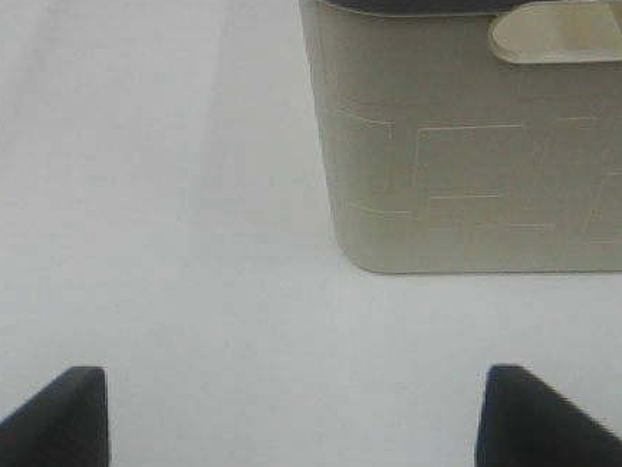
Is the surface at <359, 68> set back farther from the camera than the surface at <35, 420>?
Yes
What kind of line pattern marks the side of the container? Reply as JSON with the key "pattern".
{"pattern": "thin, light, mostly rectangular outlines"}
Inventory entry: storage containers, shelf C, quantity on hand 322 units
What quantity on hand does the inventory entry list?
322 units
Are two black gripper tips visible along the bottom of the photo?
Yes, two are visible.
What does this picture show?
A beige plastic basket-like container with a dark top edge sits on a plain white surface, with two black gripper tips at the bottom of the view.
